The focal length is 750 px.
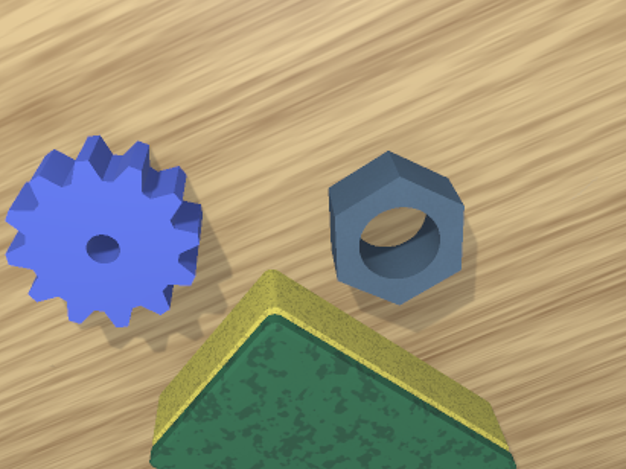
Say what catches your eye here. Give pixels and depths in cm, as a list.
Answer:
- gear (114, 210): 17.9 cm
- sponge (328, 430): 20.1 cm
- nut (404, 259): 20.1 cm

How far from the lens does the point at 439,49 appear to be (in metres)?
0.183

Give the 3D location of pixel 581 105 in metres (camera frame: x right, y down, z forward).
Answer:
(0.069, -0.033, 0.193)

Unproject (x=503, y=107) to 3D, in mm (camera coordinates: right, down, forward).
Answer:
(49, -32, 192)

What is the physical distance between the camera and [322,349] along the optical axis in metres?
0.189

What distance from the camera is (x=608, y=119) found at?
196 mm

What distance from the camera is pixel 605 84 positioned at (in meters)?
0.191

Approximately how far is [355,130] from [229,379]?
0.071m

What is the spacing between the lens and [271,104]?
0.187 m

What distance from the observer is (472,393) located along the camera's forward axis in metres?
0.232

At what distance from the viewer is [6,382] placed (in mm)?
220

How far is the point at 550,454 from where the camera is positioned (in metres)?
0.252
